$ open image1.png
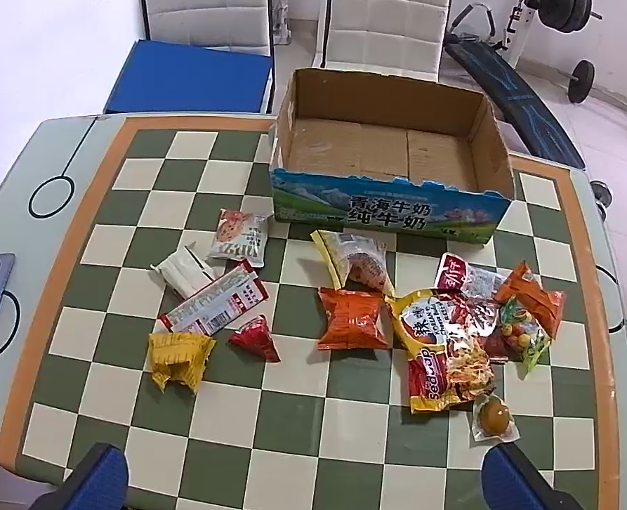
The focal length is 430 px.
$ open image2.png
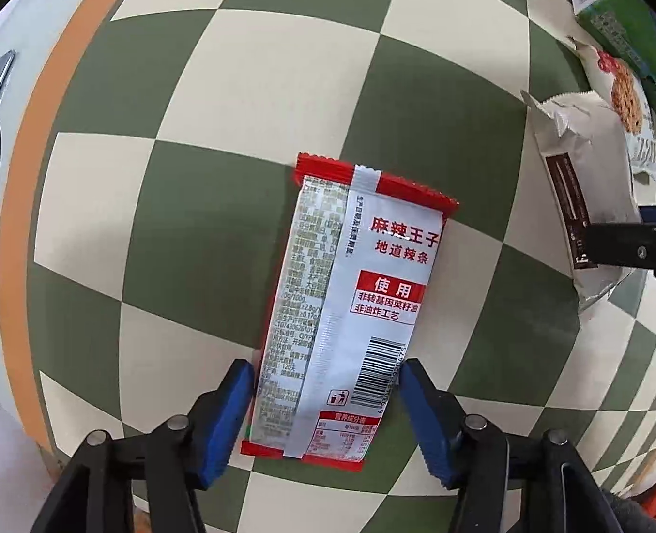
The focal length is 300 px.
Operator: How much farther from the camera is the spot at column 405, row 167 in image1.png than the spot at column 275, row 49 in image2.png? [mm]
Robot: 630 millimetres
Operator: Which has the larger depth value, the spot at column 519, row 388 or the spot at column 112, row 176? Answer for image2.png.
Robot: the spot at column 519, row 388
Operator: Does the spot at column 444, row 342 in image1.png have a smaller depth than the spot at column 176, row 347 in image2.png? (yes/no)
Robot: no
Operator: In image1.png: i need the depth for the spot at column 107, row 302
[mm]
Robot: 578 millimetres
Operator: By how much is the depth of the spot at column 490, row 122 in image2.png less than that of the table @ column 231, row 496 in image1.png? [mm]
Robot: 332 millimetres
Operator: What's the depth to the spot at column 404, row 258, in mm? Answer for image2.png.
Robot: 109 millimetres
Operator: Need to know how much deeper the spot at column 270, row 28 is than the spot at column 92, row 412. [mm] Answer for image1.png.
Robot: 780 millimetres
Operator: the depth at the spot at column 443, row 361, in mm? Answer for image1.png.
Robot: 515 millimetres
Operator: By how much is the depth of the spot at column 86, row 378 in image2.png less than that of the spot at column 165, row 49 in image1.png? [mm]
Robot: 1098 millimetres
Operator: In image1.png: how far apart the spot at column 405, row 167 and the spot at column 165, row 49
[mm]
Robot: 942 millimetres
